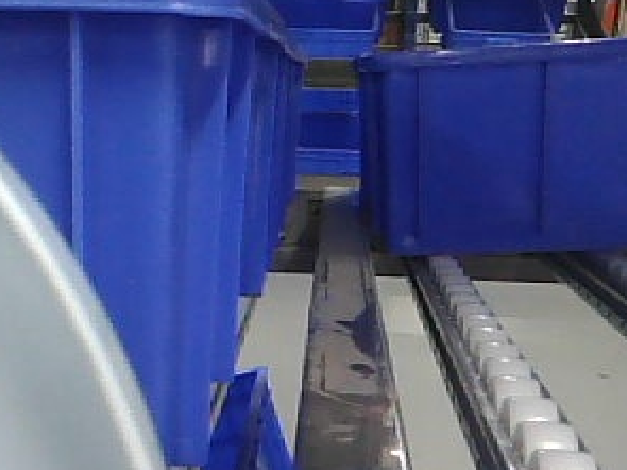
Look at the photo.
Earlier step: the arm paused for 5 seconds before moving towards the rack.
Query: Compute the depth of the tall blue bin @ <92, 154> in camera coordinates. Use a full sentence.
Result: Looking through the camera, the tall blue bin @ <92, 154> is about 29.2 cm away.
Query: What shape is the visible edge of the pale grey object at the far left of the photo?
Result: Its visible edge is a smooth curve.
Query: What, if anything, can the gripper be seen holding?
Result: Nothing that can be seen
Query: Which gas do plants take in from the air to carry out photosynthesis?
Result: Plants take in carbon dioxide for photosynthesis.
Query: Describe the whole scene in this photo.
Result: Several blue plastic bins sit on a rack, with a large one on the left, another on the right and more in the background. A scuffed metal rail runs away from the camera between them, and a row of white rollers lies to its right. Part of a smooth, pale grey object fills the lower left edge.
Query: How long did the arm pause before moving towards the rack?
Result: 5 seconds
